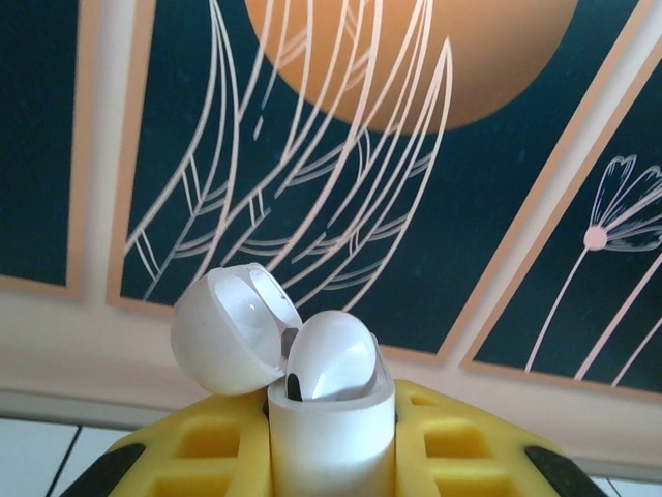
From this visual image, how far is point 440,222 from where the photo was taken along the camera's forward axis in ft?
1.142

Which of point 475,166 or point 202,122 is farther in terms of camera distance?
point 475,166

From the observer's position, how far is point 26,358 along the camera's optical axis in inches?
14.37

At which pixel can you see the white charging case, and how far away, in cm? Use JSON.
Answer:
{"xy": [329, 460], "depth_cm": 6.2}

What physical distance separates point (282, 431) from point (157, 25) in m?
0.275

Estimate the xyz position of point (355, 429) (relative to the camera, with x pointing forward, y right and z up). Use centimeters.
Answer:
(6.1, 0.4, -2.7)

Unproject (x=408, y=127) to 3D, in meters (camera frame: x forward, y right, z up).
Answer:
(0.306, 0.059, 0.092)

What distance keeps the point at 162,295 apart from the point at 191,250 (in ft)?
0.173

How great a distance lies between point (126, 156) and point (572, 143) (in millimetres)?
344

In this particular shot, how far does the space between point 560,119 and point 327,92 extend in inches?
7.25

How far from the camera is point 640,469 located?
0.547 m

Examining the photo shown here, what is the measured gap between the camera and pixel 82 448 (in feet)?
1.112

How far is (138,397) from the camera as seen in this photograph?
395 millimetres

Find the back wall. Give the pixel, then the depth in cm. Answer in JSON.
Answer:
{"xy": [434, 155], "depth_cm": 31.9}

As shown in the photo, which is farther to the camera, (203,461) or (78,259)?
(78,259)

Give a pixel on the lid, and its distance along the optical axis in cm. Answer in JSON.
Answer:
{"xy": [230, 329], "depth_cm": 6.6}

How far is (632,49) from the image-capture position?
11.70 inches

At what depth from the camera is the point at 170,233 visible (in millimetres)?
324

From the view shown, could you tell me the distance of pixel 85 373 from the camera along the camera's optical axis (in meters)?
0.380

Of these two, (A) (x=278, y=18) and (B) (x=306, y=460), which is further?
(A) (x=278, y=18)
